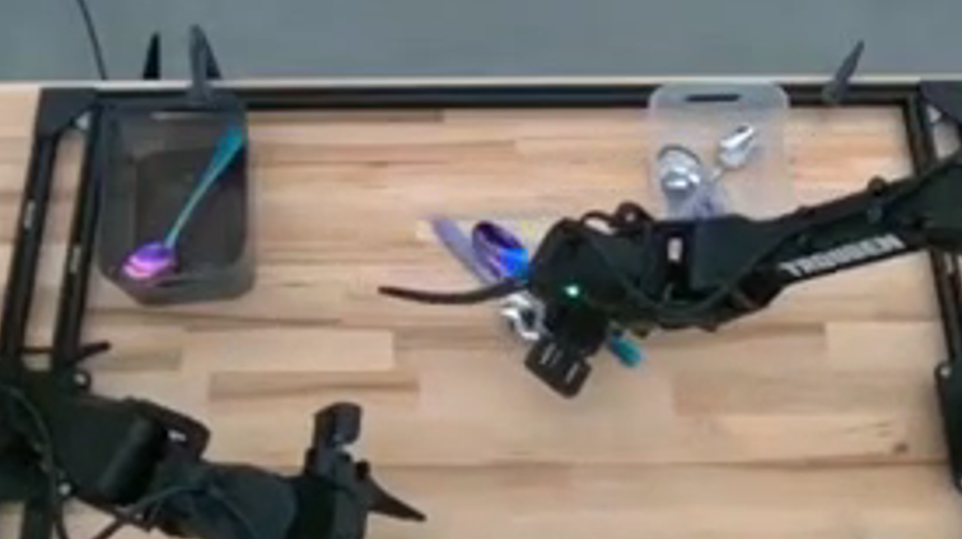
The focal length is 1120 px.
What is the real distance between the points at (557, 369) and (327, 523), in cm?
27.2
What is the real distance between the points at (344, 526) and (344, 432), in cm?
9.3
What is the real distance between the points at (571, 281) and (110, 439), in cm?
35.5
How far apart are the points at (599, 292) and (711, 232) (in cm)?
9.8
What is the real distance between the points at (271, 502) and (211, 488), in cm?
4.1
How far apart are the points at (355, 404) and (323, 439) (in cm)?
3.6
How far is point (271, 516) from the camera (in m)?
0.738
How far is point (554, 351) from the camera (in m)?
0.971
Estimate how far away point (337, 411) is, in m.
0.864
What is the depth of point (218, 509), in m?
0.723
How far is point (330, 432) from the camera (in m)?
0.859
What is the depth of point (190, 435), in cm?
78.3
